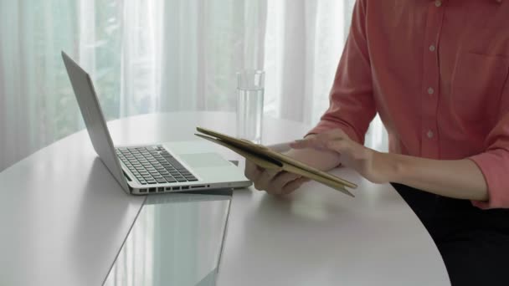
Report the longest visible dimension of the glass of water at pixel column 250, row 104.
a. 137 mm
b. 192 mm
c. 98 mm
a
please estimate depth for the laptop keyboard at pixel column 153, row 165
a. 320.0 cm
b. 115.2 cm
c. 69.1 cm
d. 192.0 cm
d
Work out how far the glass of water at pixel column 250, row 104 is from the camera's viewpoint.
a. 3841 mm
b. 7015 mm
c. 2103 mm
c
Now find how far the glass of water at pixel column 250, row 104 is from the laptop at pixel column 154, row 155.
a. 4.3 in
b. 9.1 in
b
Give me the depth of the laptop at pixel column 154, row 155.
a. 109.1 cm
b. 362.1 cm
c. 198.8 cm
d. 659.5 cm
c
